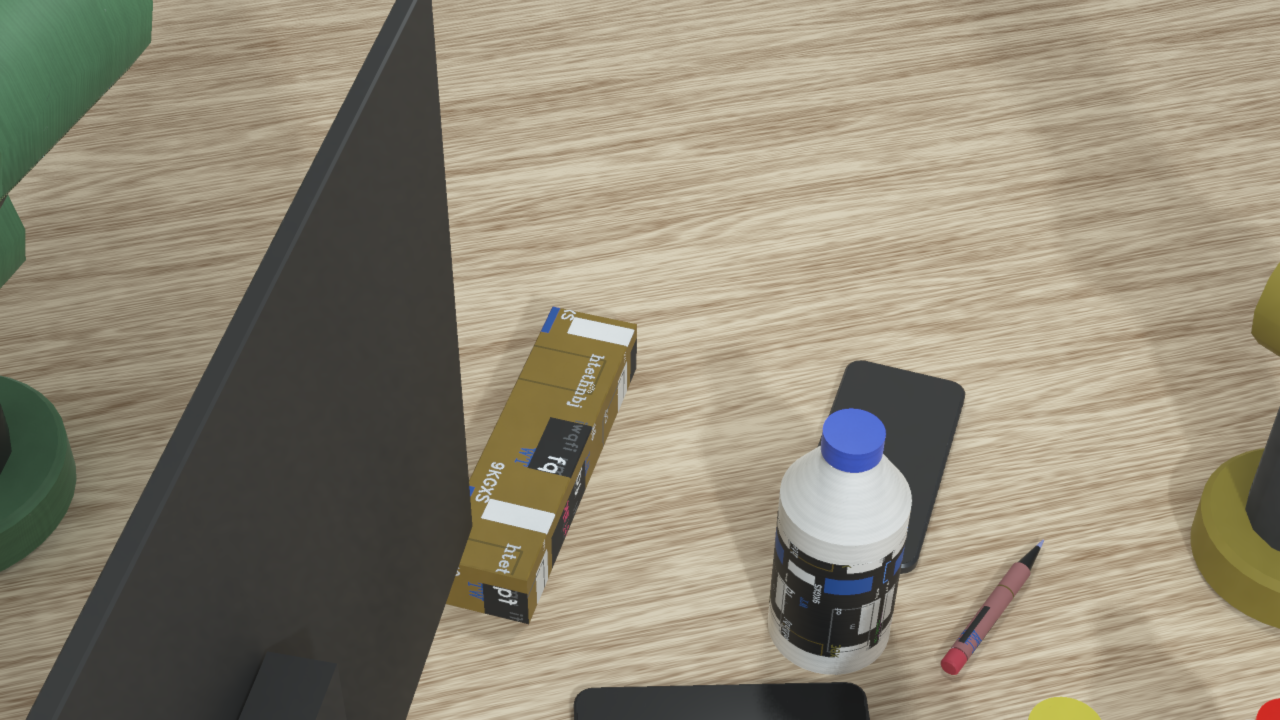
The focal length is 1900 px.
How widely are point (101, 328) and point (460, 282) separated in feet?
0.73

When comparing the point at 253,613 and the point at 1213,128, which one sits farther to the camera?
the point at 1213,128

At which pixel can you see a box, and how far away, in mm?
[542, 460], 1043 mm

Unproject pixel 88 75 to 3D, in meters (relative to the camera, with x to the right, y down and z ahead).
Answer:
(-0.232, -0.120, 0.802)

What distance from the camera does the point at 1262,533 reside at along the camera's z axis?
1.01 metres

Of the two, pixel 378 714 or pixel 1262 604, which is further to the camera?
pixel 1262 604

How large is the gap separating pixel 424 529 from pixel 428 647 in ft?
0.24

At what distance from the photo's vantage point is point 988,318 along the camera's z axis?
46.58 inches

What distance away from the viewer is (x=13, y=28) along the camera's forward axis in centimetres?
76.2

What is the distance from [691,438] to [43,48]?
465 mm

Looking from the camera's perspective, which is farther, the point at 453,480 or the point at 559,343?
the point at 559,343

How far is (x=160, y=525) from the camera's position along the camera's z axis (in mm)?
541

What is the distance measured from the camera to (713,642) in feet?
3.29

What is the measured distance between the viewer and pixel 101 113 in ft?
4.33

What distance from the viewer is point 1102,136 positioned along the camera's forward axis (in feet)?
4.31

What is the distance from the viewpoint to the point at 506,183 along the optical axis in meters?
1.27

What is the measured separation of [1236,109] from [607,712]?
67.7 centimetres

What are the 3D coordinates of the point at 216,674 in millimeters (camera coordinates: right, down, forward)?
(-135, 100, 608)
